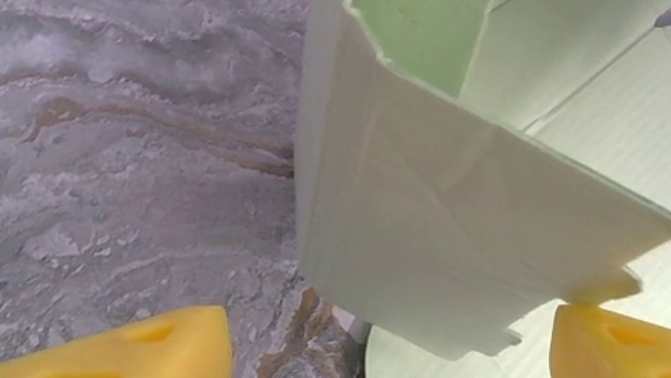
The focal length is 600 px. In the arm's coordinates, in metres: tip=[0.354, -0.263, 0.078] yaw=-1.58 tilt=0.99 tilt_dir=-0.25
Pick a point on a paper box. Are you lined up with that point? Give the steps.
Paper box: pixel (508, 140)
Where the gripper would land if it went straight down: (304, 376)
Error right in the image ≈ 0.000 m
Error up in the image ≈ 0.015 m
Image right, in the arm's axes = (cos(yaw), sin(yaw)) = (cos(-1.58), sin(-1.58)) = (-0.009, -1.000)
Image up, in the arm's axes = (-sin(yaw), cos(yaw)) = (1.000, -0.009)
Move = error right · image right + error up · image up = 0.000 · (-0.009, -1.000) + 0.015 · (1.000, -0.009) = (0.015, 0.000) m
Goal = tip + move = (0.354, -0.263) + (0.015, 0.000) = (0.369, -0.263) m
Distance to move = √(0.015² + 0.000²) = 0.015 m
Lined up (within 0.02 m)? 0.015 < 0.02, so yes
